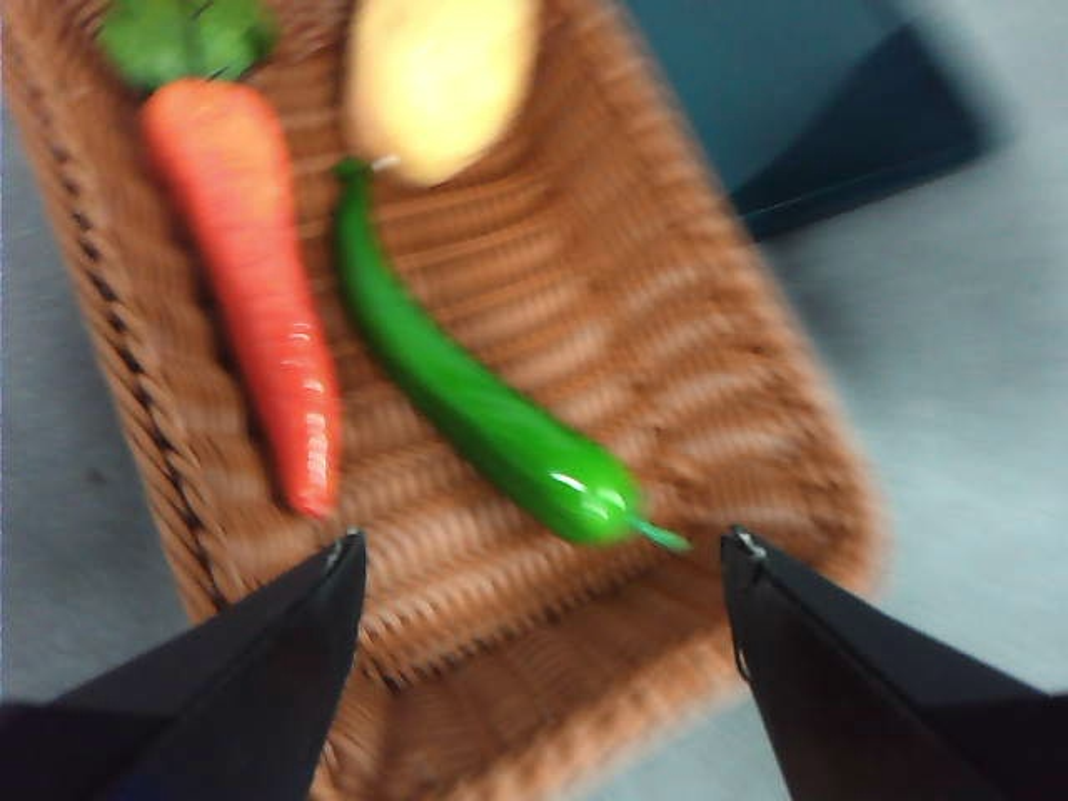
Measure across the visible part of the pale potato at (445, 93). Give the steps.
True size ≈ 6.2 cm
Edges: (346, 93), (526, 93)
Size in pixels = 526 - 346 = 180 px
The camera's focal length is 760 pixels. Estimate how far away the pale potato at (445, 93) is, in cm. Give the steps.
Distance = focal length × true size / size in pixels = 760 × 6.2 / 180 = 26.2 cm
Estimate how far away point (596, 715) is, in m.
0.200
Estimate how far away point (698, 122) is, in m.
0.344
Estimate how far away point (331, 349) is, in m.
0.258
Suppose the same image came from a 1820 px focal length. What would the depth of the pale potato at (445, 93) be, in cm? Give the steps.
Distance = focal length × true size / size in pixels = 1820 × 6.2 / 180 = 62.7 cm
